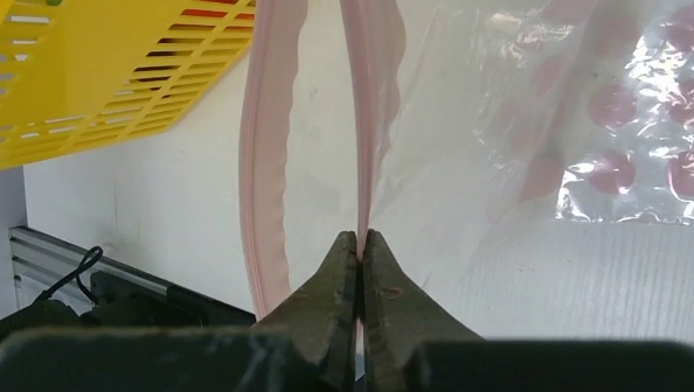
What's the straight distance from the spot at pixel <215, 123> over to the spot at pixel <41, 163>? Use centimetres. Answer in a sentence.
As the crow flies, the spot at pixel <215, 123> to the spot at pixel <41, 163> is 33.6 cm.
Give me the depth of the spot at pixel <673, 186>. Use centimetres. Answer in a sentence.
The range from the camera to the spot at pixel <673, 186> is 28.2 cm.
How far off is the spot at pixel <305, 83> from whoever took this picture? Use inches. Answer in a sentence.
Relative to the camera, the spot at pixel <305, 83> sits at a depth of 16.1 in.
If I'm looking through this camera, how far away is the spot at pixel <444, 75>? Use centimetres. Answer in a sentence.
The spot at pixel <444, 75> lies at roughly 34.6 cm from the camera.
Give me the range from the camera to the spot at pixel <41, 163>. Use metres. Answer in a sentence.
Seen from the camera, the spot at pixel <41, 163> lies at a depth of 0.660 m.
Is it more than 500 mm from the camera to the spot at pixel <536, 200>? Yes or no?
no
